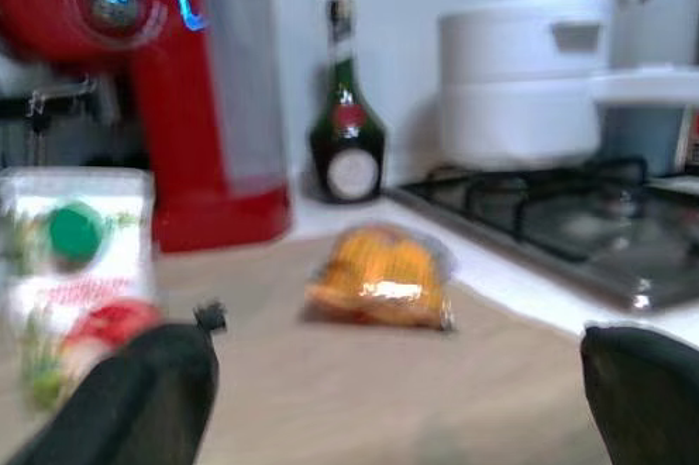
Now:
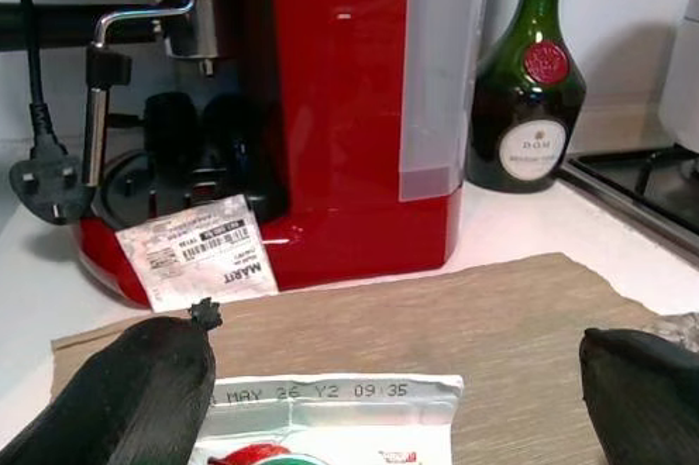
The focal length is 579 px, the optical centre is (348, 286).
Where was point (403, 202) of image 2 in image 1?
[236, 196]
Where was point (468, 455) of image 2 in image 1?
[238, 303]
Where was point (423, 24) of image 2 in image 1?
[229, 85]
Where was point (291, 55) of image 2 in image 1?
[149, 107]
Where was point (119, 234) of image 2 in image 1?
hidden
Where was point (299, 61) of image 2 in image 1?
[154, 110]
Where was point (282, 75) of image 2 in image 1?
[146, 119]
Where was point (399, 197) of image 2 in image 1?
[233, 193]
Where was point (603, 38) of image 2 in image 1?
[416, 104]
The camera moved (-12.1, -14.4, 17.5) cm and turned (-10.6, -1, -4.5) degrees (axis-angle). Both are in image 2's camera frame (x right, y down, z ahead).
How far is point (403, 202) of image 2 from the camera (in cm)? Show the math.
Match in image 1: (236, 196)
Lens distortion: small
Corrected for the turn = (236, 196) rotated by (10.6, 1, 4.5) degrees = (253, 74)
Disparity in x = 253 - 403 = -150 px
Pixels from centre = 253 - 348 = -95 px
Depth = (focal length * move right - pixels from centre * move ahead) / disparity = (579 * (-12.1) - (-95) * 17.5) / (-150) = (-7005.9 - (-1662.5)) / (-150) = -5343.4 / (-150) = 35.6 cm
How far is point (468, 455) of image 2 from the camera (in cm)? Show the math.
Match in image 1: (238, 303)
Lens distortion: small
Corrected for the turn = (238, 303) rotated by (10.6, 1, 4.5) degrees = (250, 187)
Disparity in y = 187 - 455 = -268 px
Pixels from centre = 187 - 286 = -99 px
Depth = (focal length * move down - pixels from centre * move ahead) / disparity = (579 * (-14.4) - (-99) * 17.5) / (-268) = (-8337.6 - (-1732.5)) / (-268) = -6605.1 / (-268) = 24.6 cm
